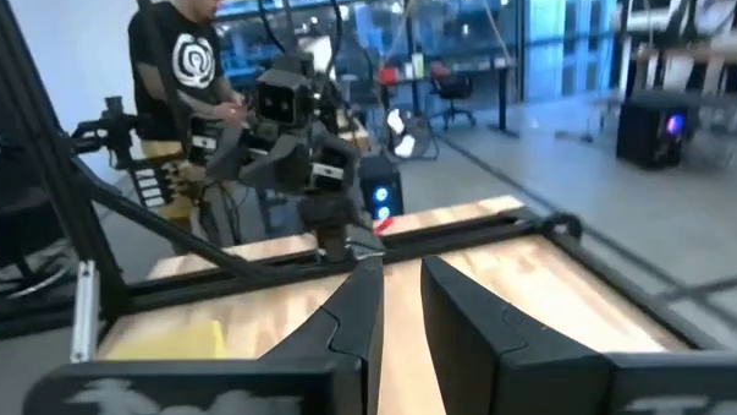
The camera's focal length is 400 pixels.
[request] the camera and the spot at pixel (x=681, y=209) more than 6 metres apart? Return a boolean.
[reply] false
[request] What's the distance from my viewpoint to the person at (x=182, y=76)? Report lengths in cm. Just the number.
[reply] 195.1
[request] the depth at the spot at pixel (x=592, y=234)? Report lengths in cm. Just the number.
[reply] 233.3
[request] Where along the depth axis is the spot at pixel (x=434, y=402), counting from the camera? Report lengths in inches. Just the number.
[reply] 16.3
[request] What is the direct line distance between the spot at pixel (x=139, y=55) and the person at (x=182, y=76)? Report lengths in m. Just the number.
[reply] 0.221
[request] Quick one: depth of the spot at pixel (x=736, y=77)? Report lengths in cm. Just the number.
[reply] 288.7
